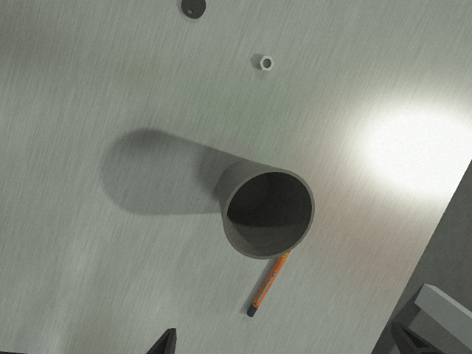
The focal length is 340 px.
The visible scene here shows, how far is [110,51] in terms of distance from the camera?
29.4cm

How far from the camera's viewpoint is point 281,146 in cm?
36.2

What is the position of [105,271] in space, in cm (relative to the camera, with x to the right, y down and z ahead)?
(-13.4, 9.7, 34.9)

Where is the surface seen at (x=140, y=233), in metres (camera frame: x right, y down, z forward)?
(-0.098, 0.058, 0.347)

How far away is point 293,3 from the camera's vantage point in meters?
0.323

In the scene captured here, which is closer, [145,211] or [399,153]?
[145,211]

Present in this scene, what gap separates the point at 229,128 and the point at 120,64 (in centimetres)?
11.6

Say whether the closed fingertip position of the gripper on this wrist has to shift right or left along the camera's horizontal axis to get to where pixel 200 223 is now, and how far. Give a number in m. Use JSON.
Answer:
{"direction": "left", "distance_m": 0.060}

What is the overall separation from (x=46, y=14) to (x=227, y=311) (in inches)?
13.71

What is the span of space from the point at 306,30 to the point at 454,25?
179 millimetres

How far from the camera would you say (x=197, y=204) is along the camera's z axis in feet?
1.165

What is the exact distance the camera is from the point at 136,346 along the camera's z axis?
15.10 inches

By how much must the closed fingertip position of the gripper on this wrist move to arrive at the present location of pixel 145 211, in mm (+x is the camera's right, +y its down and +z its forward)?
(-113, -35, 189)

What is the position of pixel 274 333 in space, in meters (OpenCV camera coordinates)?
(0.048, 0.199, 0.432)

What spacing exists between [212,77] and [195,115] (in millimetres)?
40

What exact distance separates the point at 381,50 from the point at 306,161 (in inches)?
5.54

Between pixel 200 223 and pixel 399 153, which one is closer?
pixel 200 223

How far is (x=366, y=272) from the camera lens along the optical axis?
0.443 meters

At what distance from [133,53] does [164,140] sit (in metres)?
0.082

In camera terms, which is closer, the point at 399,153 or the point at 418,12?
the point at 418,12

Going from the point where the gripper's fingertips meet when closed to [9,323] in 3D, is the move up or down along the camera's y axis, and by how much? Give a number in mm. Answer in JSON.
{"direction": "down", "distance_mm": 76}

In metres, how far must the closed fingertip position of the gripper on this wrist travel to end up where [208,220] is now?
0.217

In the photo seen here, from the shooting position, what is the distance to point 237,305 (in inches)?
15.90

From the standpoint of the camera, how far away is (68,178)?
1.030ft

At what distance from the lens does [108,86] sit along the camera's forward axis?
301mm
